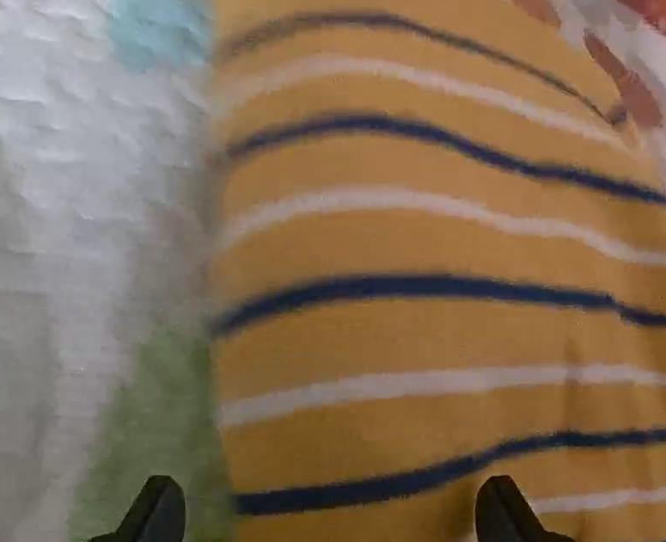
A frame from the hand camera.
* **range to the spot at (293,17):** 145 millimeters
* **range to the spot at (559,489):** 139 millimeters
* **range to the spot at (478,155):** 146 millimeters
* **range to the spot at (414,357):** 118 millimeters
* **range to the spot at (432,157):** 137 millimeters
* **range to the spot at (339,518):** 104 millimeters
